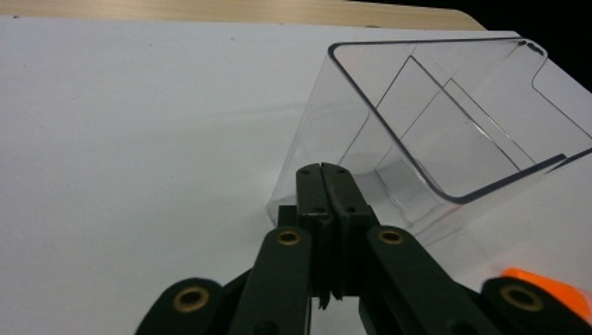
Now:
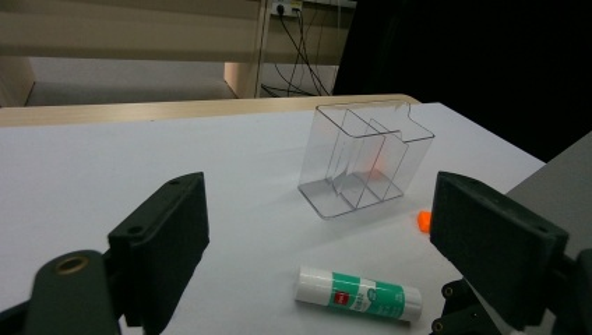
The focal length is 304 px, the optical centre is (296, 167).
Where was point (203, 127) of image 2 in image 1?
[124, 44]
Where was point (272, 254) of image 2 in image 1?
out of view
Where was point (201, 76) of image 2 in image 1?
out of view
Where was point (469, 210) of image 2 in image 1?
on the gripper
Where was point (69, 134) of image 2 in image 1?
out of view
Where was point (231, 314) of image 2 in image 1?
out of view
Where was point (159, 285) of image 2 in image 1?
on the gripper
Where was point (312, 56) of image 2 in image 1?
out of view
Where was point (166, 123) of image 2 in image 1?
[49, 28]
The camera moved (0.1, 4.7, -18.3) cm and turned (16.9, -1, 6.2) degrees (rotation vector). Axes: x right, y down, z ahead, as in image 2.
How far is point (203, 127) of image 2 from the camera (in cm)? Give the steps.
In image 1: (124, 44)
Lens distortion: small
With the camera's turn undone = (124, 44) rotated by (-16.9, 1, -6.2) degrees = (134, 157)
Disparity in x = 134 - 203 = -69 px
Pixels from centre = 134 - 296 = -162 px
Depth = (focal length × move right - pixels from centre × move ahead) / disparity = (304 × 0.1 - (-162) × (-18.3)) / (-69) = (30.4 - 2964.6) / (-69) = -2934.2 / (-69) = 42.5 cm
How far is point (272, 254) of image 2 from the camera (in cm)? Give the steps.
In image 1: out of view, so can't triangulate
Depth ≈ 27.1 cm
